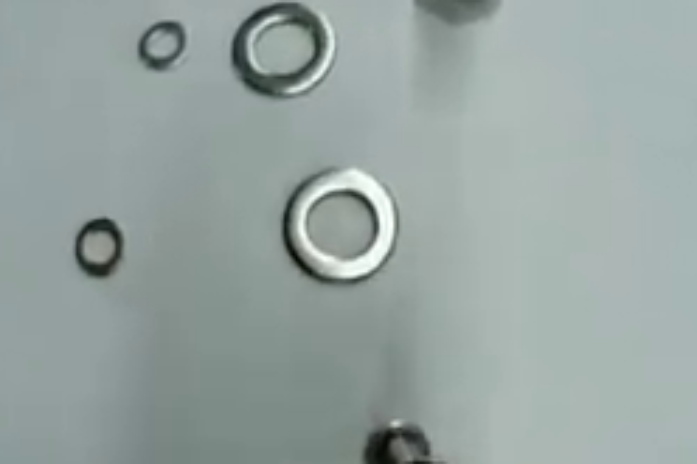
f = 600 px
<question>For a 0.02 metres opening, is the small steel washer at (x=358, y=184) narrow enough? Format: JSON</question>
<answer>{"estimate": false}</answer>
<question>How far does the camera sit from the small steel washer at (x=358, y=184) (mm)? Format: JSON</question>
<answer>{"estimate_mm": 189}</answer>
